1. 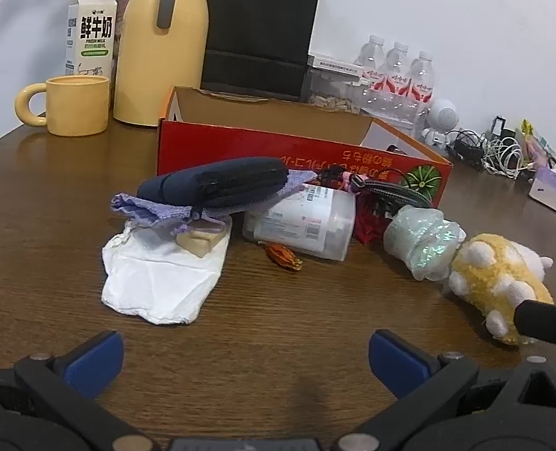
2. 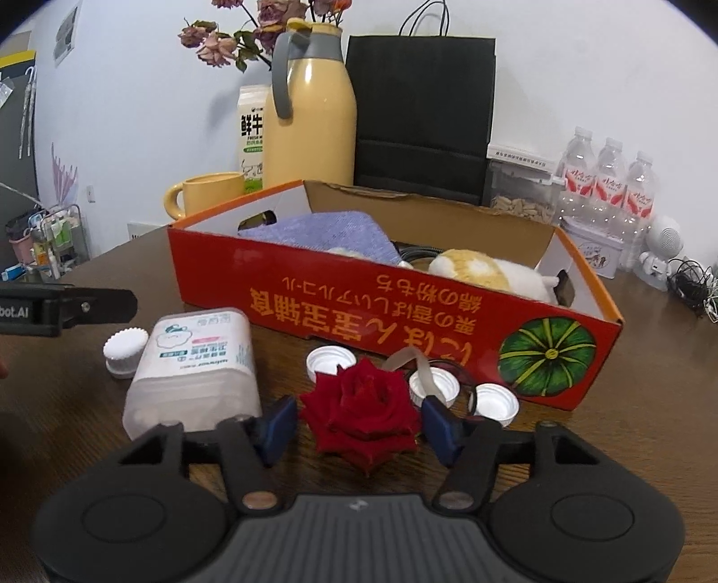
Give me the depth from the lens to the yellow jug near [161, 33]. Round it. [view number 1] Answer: The yellow jug near [161, 33] sits about 49 cm away.
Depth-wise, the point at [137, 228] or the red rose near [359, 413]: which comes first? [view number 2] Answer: Pretty sure it's the red rose near [359, 413].
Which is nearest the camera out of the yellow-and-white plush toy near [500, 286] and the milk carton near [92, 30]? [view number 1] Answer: Looks like the yellow-and-white plush toy.
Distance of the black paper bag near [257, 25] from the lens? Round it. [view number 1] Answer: Depth: 64 cm.
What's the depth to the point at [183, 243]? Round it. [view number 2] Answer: 23 cm.
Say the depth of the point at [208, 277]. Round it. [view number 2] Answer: The point at [208, 277] sits about 24 cm away.
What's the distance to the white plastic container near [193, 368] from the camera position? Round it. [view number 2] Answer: The depth is 14 cm.
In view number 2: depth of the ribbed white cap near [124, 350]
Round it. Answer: The ribbed white cap near [124, 350] sits about 18 cm away.
